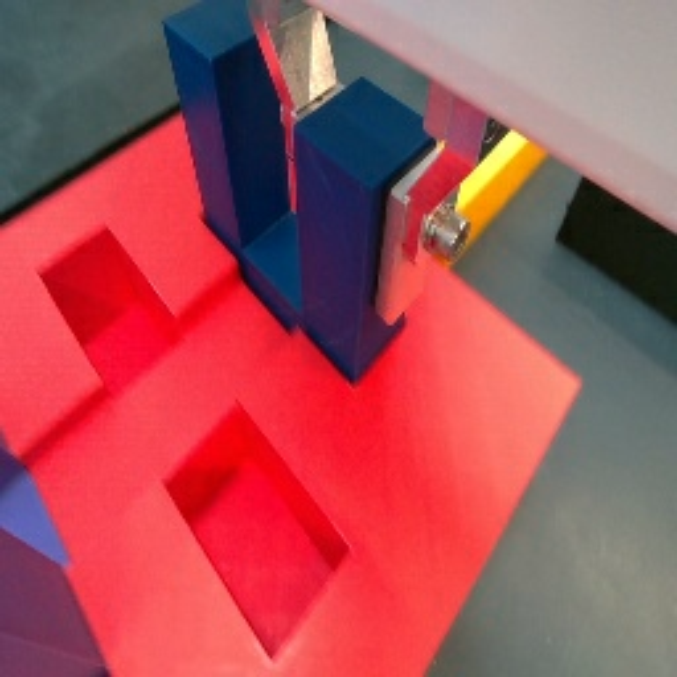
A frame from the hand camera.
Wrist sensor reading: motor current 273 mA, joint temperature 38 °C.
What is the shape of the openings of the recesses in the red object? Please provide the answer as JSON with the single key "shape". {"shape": "rectangle"}
How far away does the board at (448, 424) sit from the point where this was shot (inches)? Roughly is fine. Reply in plain English. 6 inches from the camera.
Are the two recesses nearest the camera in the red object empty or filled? Empty
What depth would a depth sensor at the camera report for the spot at pixel (183, 231) (inches)? Roughly is fine. Reply in plain English. 8 inches, roughly.
Tell me the distance from the camera to the spot at pixel (379, 144). (in inches) Roughly is fine. Reply in plain English. 5 inches.
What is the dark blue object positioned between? The metal gripper fingers
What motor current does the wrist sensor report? 273 mA
